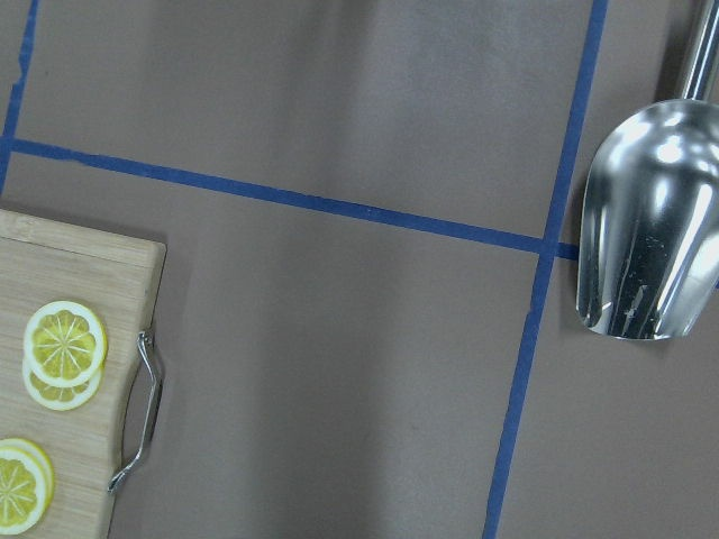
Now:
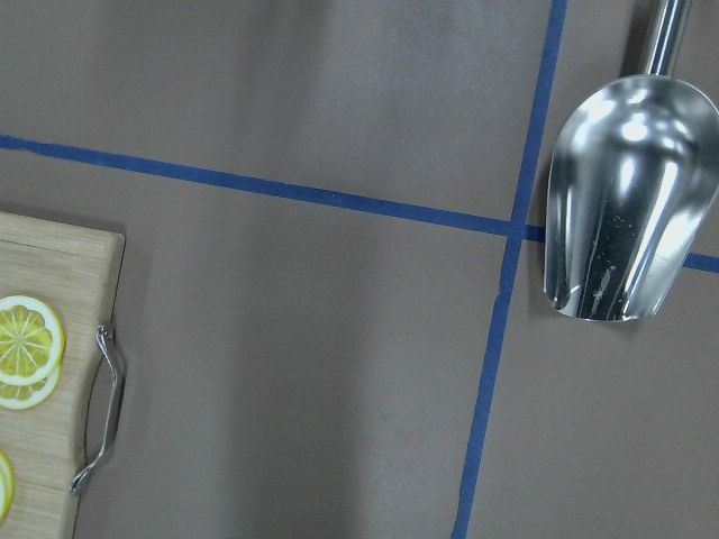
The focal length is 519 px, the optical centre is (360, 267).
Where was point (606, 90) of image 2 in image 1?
[642, 113]
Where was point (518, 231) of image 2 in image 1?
[550, 249]
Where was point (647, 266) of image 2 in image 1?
[680, 286]
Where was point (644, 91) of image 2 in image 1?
[680, 115]
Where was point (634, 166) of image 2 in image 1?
[668, 187]
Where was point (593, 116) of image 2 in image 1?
[629, 137]
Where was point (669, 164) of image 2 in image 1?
[703, 186]
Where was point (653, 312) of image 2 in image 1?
[685, 332]
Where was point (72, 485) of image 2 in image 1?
[110, 486]
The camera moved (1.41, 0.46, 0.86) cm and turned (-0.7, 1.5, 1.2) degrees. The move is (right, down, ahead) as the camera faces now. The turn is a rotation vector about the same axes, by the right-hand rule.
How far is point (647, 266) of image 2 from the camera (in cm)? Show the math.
Match in image 1: (680, 286)
Lens distortion: small
Corrected for the turn = (680, 286) rotated by (0.7, -1.5, -1.2) degrees = (662, 273)
Shift in x = 662 - 647 = 15 px
Pixels from centre = 662 - 360 = 302 px
Depth = (focal length × move right - pixels from centre × move ahead) / shift = (519 × 1.41 - 302 × 0.86) / 15 = (731.79 - 259.72) / 15 = 472.07 / 15 = 31.5 cm
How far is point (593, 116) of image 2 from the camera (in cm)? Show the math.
Match in image 1: (629, 137)
Lens distortion: small
Corrected for the turn = (629, 137) rotated by (0.7, -1.5, -1.2) degrees = (610, 127)
Shift in x = 610 - 593 = 17 px
Pixels from centre = 610 - 360 = 250 px
Depth = (focal length × move right - pixels from centre × move ahead) / shift = (519 × 1.41 - 250 × 0.86) / 17 = (731.79 - 215) / 17 = 516.79 / 17 = 30.4 cm
